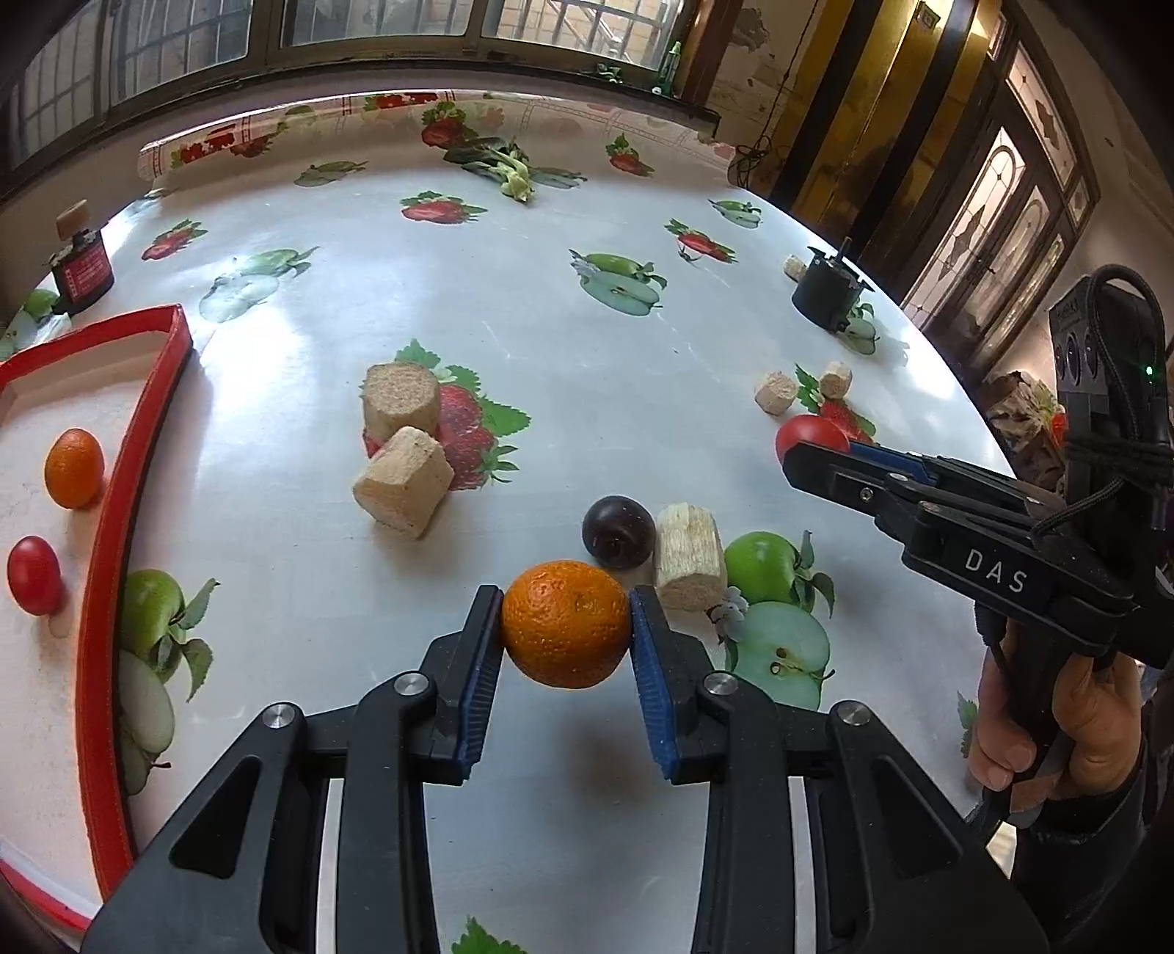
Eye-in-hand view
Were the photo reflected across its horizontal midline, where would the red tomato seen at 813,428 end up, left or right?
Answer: right
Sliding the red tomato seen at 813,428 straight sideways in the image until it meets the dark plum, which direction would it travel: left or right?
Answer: left
